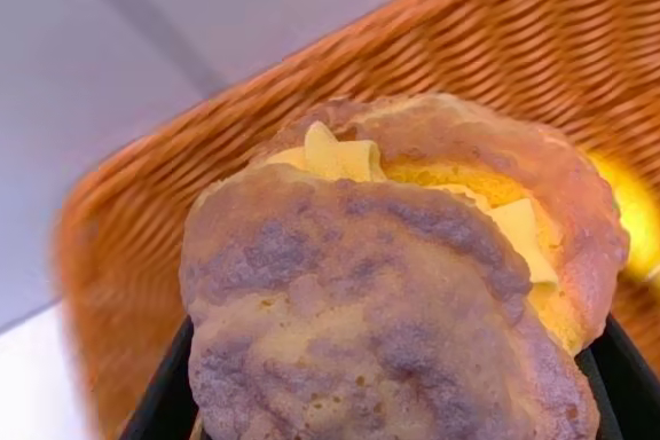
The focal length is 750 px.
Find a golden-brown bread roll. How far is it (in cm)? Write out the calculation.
Location: (397, 317)
Edge pixels: (195, 331), (590, 398)
Apparent size = √((590 - 195)² + (398 - 331)²) = 401 px
True size ≈ 5.1 cm
Depth = focal length × true size / apparent size = 750 × 5.1 / 401 = 9.5 cm
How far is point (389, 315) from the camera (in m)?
0.087
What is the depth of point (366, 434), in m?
0.087
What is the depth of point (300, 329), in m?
0.092
